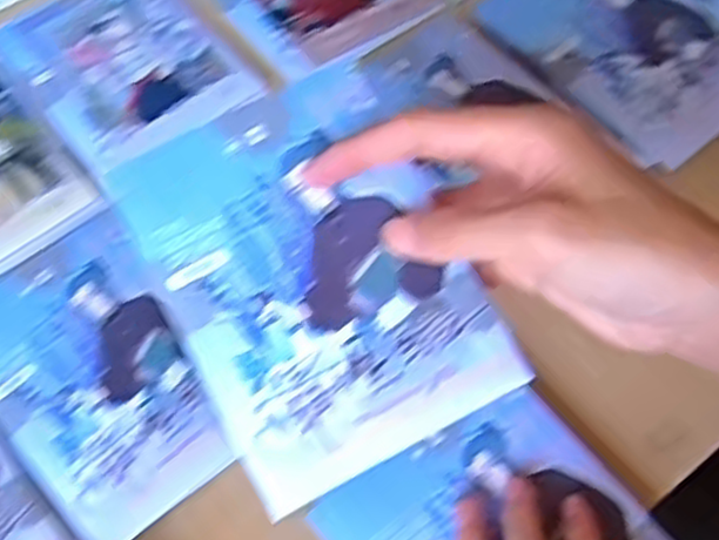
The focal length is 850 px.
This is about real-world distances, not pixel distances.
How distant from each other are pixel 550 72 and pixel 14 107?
0.30 m

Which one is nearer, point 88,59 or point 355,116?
point 355,116

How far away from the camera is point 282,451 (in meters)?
0.30

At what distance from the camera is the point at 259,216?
1.048ft

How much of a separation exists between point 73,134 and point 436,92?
0.20 m

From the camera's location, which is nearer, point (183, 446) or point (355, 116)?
point (355, 116)

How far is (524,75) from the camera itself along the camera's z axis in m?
0.49

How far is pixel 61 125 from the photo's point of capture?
460 millimetres

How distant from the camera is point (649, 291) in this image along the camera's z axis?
29.0 centimetres

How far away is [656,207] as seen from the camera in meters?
0.29

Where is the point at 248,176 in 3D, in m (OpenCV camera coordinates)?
(-0.042, -0.035, 0.322)

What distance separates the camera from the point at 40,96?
1.530 ft

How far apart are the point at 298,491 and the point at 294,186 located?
113 millimetres

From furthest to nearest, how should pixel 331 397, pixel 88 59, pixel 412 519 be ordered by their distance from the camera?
1. pixel 88 59
2. pixel 412 519
3. pixel 331 397

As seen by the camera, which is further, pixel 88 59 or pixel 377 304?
pixel 88 59

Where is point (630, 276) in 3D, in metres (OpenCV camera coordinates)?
(0.089, 0.002, 0.288)

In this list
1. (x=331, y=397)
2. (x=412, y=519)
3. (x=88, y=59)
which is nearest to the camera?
(x=331, y=397)

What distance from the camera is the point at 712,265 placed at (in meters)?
0.28

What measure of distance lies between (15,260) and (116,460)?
0.12 m

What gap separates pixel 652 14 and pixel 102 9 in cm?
32.0

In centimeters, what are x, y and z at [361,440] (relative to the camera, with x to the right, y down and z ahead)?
(0.0, 6.3, 30.9)

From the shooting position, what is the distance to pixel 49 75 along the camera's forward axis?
1.555 ft

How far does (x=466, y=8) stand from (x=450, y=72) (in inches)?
1.83
